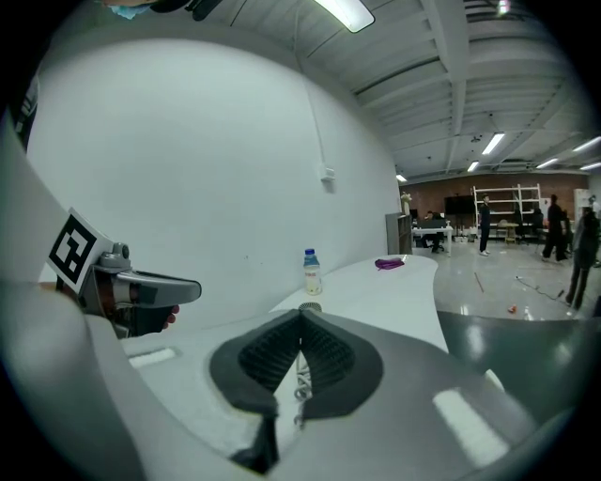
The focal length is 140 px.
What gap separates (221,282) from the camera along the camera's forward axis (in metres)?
0.450

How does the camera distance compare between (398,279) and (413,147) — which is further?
(413,147)

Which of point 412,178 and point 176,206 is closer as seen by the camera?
point 176,206

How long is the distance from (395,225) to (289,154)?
138.5 centimetres

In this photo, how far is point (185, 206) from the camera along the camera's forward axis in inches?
14.83

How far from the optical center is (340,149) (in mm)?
923

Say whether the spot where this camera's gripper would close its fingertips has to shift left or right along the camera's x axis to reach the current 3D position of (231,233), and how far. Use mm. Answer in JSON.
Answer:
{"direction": "left", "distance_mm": 248}

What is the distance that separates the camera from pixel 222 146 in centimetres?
43.9

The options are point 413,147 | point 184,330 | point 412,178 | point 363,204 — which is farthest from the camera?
point 412,178

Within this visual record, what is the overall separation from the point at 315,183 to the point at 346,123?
830 millimetres

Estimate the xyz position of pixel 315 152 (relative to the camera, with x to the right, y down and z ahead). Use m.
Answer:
(0.075, -0.506, 0.753)

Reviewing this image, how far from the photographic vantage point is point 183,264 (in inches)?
14.68

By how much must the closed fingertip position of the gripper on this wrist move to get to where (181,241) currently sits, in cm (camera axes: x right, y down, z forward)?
(-37.7, -4.4, 26.5)

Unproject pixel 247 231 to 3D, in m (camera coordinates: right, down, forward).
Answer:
(-0.208, -0.028, 0.518)

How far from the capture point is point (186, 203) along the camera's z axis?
1.241 ft

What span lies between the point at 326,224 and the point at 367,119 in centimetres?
167.7

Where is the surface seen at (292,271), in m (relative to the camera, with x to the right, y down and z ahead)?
(-0.045, 0.150, 0.650)

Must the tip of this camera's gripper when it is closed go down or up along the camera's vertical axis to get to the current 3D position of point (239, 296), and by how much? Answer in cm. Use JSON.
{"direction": "down", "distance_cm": 16.4}

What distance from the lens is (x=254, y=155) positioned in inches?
20.61

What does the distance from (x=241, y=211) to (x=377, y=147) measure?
1.870 meters

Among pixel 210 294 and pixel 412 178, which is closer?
pixel 210 294

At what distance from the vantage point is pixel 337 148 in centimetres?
90.1

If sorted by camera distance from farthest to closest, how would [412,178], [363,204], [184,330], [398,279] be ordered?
[412,178] > [363,204] > [398,279] > [184,330]

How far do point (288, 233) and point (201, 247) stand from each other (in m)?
0.360

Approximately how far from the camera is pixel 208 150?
410 millimetres

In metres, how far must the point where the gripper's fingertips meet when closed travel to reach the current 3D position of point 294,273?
0.562

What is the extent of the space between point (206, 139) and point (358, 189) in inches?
41.13
